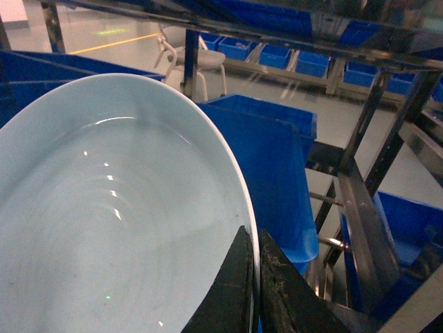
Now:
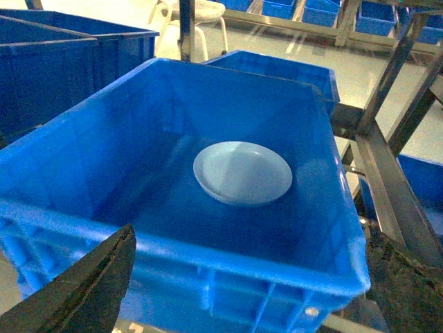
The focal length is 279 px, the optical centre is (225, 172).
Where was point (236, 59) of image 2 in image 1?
[232, 101]
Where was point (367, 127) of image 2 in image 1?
[347, 165]
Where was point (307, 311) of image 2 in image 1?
hidden
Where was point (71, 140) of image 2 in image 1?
hidden
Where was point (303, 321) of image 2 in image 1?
hidden
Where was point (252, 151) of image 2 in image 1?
hidden
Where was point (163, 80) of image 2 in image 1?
hidden
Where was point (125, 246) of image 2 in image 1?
on the gripper
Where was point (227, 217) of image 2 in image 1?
hidden
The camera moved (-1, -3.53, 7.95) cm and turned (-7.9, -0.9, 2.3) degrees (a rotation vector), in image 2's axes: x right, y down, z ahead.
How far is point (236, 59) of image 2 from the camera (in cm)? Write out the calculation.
In image 1: (232, 101)
Lens distortion: small
Without the rotation = (232, 101) rotated by (7.9, 0.9, -2.3) degrees = (233, 58)
Shift in x = 233 - 236 = -3 px, too small to triangulate
Depth ≈ 90.1 cm
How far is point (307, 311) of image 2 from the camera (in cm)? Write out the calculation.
In image 1: hidden, so can't triangulate
Depth ≈ 20.8 cm
